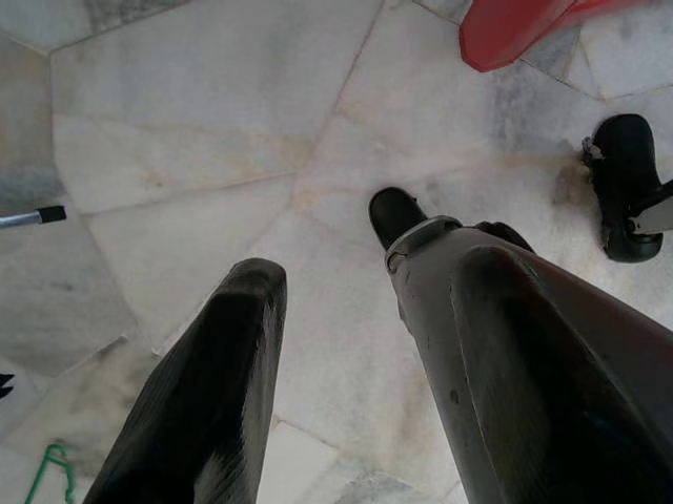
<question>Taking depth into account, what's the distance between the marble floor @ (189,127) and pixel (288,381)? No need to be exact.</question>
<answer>around 407 mm</answer>
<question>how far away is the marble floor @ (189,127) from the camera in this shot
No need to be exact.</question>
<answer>around 607 mm</answer>
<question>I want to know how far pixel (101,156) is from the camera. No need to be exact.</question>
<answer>around 623 mm</answer>
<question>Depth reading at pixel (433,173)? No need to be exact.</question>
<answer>around 605 mm</answer>
